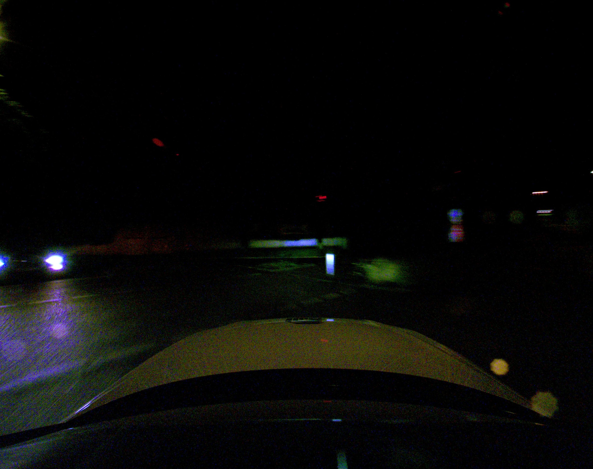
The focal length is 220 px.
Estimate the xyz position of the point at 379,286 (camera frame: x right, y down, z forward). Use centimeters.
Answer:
(218, 144, 612)

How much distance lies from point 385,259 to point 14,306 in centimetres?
984

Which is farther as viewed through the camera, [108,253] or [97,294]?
[108,253]

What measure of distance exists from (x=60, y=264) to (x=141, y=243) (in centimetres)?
2076

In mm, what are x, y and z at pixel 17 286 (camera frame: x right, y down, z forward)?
(-9219, 1714, 7217)

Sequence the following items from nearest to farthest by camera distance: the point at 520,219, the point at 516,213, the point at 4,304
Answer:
1. the point at 4,304
2. the point at 520,219
3. the point at 516,213

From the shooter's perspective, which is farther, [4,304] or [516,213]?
[516,213]

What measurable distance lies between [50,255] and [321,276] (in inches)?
411

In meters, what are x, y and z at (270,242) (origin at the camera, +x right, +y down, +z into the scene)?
(-3.66, 1.17, 27.11)

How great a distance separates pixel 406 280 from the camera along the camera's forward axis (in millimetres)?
6148

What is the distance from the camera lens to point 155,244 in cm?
2682

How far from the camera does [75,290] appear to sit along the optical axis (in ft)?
21.7

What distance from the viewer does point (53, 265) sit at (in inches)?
317

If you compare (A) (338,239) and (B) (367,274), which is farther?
(A) (338,239)

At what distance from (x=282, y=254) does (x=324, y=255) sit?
3.01m

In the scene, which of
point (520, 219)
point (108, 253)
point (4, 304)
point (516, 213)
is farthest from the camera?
point (516, 213)

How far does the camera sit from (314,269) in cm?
986

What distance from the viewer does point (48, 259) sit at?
8.00 meters

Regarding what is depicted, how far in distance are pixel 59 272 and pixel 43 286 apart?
951mm

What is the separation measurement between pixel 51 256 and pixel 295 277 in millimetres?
9059

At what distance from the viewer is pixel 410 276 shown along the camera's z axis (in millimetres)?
6154

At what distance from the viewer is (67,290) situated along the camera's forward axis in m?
6.62

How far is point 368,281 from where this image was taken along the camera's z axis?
655 centimetres
